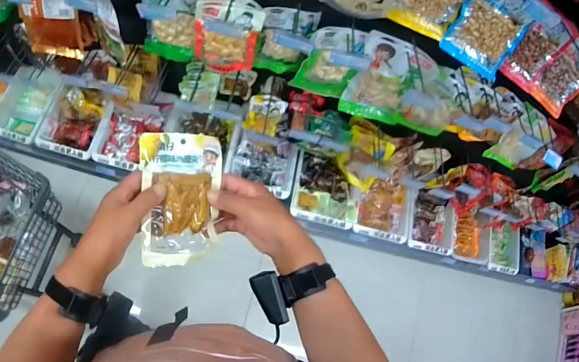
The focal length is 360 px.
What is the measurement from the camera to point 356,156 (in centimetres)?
112.8

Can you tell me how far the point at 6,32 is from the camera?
2.936 feet

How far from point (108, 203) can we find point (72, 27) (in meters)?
0.677

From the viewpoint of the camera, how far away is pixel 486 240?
1.474m

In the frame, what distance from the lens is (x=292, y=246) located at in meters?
0.439

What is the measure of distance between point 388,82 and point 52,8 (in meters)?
0.886

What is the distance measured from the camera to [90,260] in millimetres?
348

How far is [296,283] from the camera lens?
43.4 cm

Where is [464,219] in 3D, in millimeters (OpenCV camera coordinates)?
(832, 175, 1551)

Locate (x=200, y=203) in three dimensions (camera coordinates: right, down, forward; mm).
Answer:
(-115, 29, 461)

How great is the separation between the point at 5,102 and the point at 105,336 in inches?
49.56

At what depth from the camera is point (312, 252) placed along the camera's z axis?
0.445 metres

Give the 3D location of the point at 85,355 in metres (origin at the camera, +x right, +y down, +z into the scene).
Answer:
(-0.221, 0.208, 0.338)

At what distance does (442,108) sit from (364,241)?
0.674 meters

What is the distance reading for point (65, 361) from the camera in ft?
1.022

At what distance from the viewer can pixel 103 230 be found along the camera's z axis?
1.208 ft
